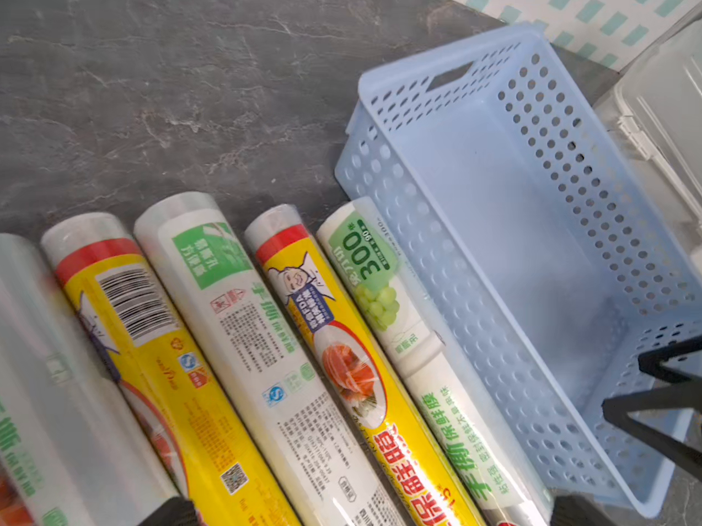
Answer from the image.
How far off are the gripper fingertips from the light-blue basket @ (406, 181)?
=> 0.207 m
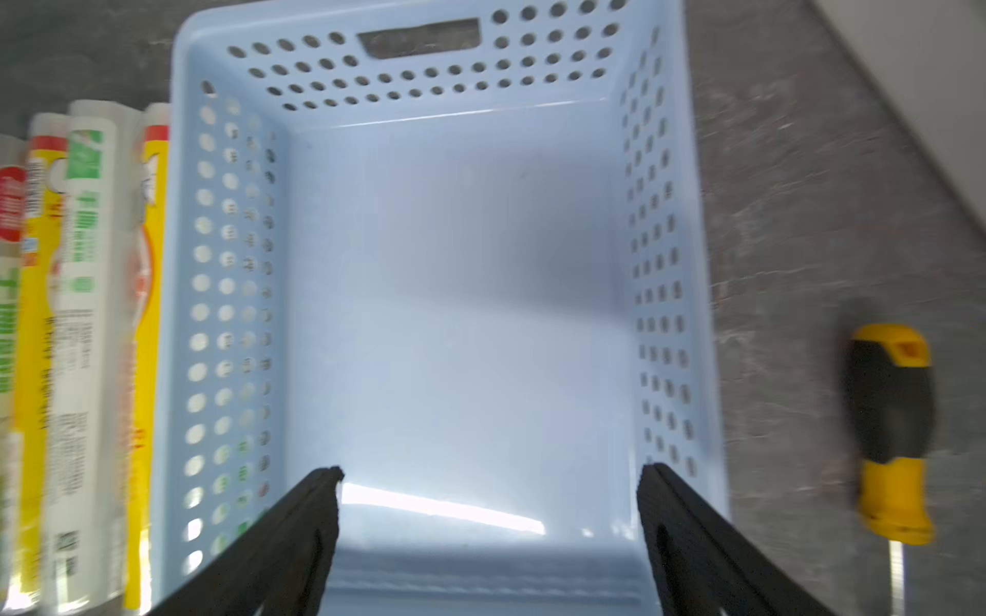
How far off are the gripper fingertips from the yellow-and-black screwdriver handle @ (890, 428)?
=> 0.234 m
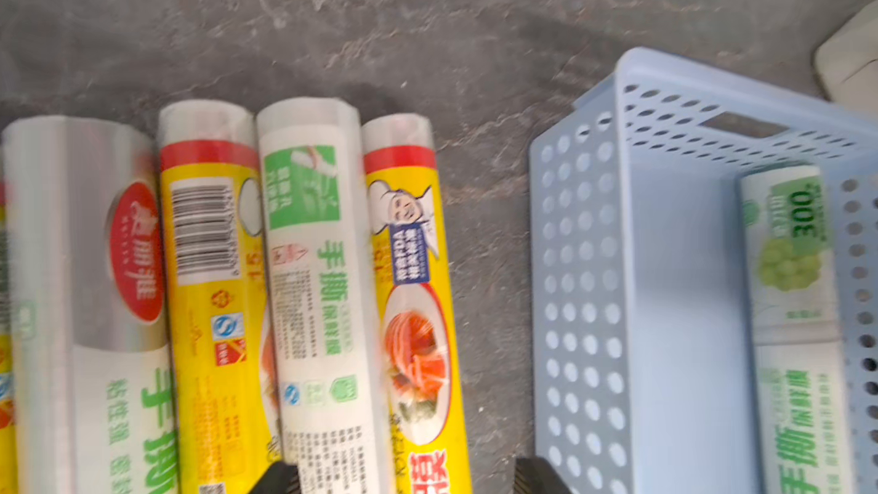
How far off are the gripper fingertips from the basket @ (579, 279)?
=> 0.158 m
